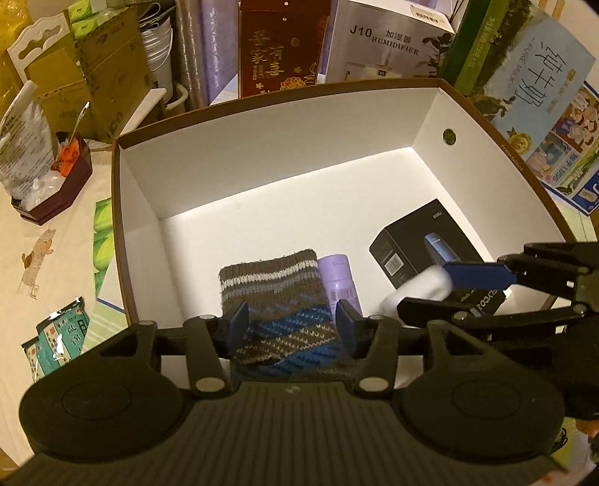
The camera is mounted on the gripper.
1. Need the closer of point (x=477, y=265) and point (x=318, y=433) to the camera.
Point (x=318, y=433).
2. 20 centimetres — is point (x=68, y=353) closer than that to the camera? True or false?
false
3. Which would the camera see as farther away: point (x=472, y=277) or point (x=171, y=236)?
Looks like point (x=171, y=236).
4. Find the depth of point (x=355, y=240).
The depth is 27.4 centimetres.
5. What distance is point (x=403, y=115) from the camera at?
Depth: 28.4 centimetres.
